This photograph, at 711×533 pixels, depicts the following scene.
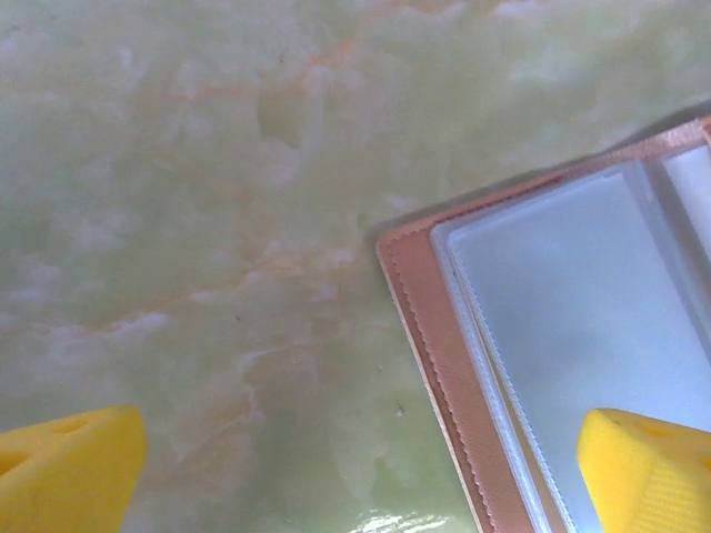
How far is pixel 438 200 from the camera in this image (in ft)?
0.43

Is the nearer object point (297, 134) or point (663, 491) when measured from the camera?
point (663, 491)

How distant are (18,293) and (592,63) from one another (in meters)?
0.19

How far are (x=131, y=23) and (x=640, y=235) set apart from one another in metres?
0.17

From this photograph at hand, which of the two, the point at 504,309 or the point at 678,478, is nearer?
the point at 678,478

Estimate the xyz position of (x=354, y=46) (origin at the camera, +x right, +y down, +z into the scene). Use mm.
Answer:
(0, -69, 136)

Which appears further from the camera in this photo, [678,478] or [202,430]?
[202,430]

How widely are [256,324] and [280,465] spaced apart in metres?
0.04

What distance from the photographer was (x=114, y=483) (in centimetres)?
8.4

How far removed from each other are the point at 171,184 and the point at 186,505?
93mm

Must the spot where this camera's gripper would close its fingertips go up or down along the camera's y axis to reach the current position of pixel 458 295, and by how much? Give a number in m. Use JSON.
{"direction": "up", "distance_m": 0.021}

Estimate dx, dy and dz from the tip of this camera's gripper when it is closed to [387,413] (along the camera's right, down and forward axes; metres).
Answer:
(0.008, 0.013, 0.031)

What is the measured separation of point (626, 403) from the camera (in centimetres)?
12.3

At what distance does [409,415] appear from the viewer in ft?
0.41

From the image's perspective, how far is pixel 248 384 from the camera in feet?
0.41

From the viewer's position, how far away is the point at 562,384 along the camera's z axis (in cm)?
12.3

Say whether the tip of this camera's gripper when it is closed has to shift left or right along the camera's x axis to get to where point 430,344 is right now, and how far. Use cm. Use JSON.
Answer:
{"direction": "right", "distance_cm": 2.1}

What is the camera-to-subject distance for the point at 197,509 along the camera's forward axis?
0.401 ft

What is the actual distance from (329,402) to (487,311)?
0.173 feet

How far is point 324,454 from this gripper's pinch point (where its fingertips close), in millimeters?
39

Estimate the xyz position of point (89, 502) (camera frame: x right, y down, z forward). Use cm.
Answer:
(-4.7, 4.2, 7.7)

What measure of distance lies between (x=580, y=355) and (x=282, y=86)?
0.12m

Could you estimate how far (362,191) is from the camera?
0.13 meters

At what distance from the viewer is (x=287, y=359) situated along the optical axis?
0.13m

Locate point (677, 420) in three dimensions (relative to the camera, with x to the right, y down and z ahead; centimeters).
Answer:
(9.1, 4.4, 12.3)
